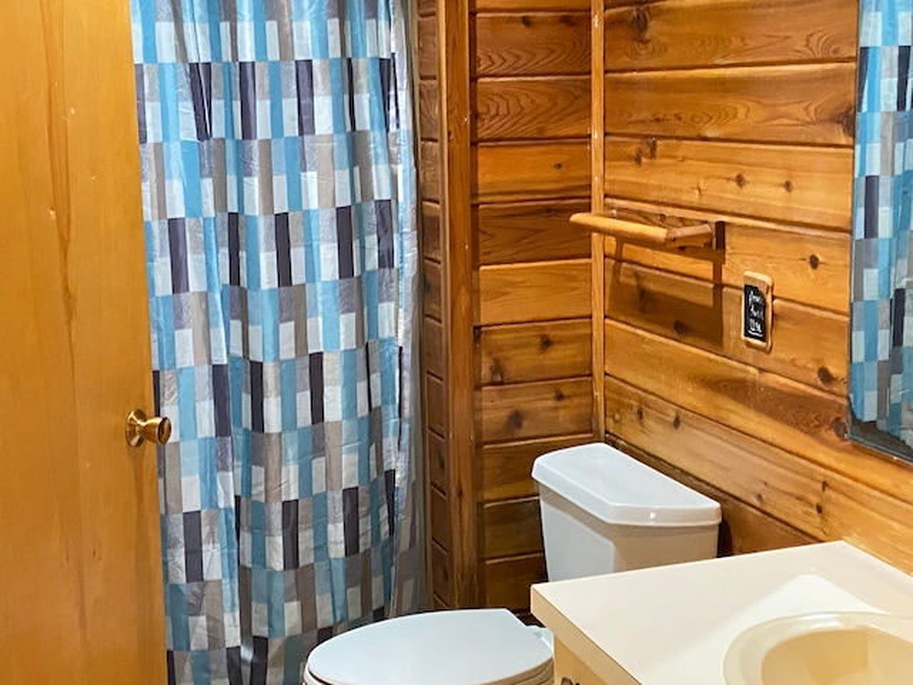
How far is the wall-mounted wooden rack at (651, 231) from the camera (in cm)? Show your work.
Edges: (569, 221), (715, 235)
Actual span ≈ 28.1 cm
Span in pixels = √((715 - 569)² + (235 - 221)²) = 147 px
Focal length ≈ 1210 px
Distance = focal length · actual span / span in pixels = 1210 · 28.1 / 147 = 231.3 cm
